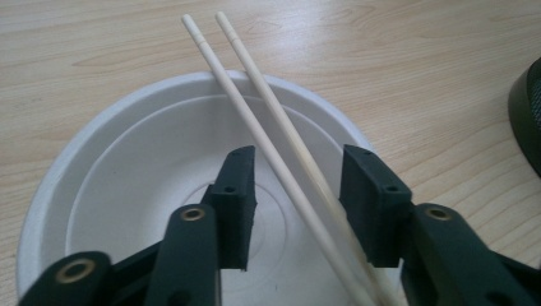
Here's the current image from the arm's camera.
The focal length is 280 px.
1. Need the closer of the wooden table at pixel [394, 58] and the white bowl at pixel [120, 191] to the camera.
That's the white bowl.
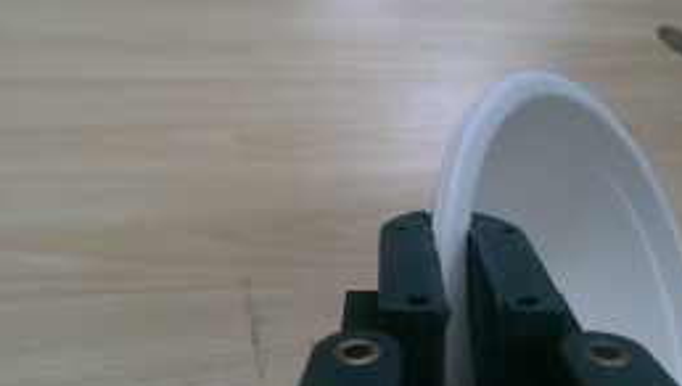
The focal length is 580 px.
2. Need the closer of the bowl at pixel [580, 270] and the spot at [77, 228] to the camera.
That's the bowl at pixel [580, 270].
